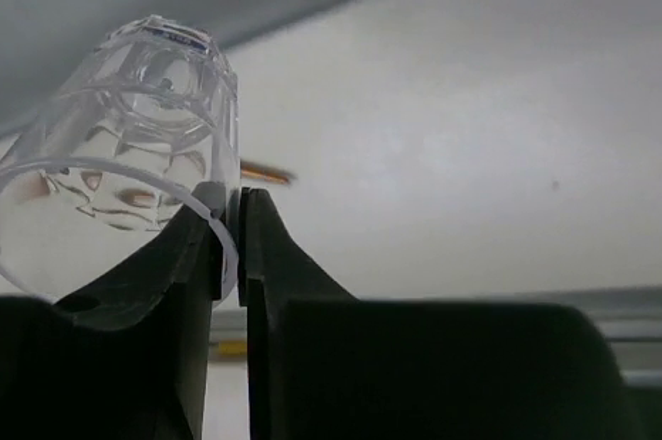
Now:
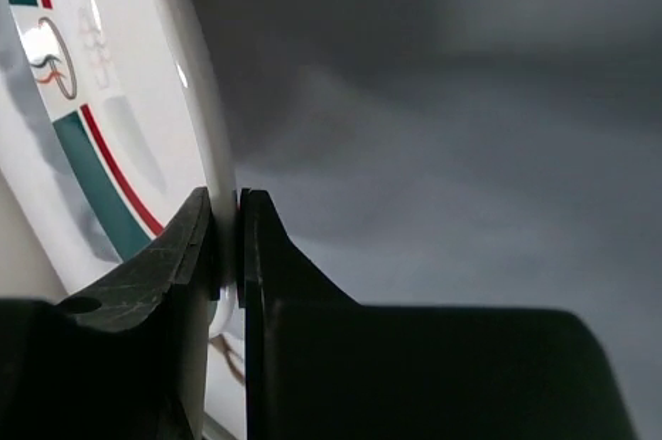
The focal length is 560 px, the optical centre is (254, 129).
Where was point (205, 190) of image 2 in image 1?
on the gripper
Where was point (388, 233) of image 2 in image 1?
out of view
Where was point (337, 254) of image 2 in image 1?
out of view
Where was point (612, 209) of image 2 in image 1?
out of view
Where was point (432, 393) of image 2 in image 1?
on the gripper
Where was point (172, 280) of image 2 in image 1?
on the gripper
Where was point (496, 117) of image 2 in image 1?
out of view
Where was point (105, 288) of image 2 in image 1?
on the gripper
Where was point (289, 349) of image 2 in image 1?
on the gripper
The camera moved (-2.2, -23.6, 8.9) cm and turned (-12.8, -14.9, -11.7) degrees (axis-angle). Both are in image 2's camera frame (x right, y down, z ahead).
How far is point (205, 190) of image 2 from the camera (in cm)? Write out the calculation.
Match in image 1: it moves with the camera, so can't triangulate
Depth by eye ≈ 13.8 cm
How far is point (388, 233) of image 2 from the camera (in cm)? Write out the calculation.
Match in image 1: out of view, so can't triangulate
Depth by eye ≈ 18.7 cm
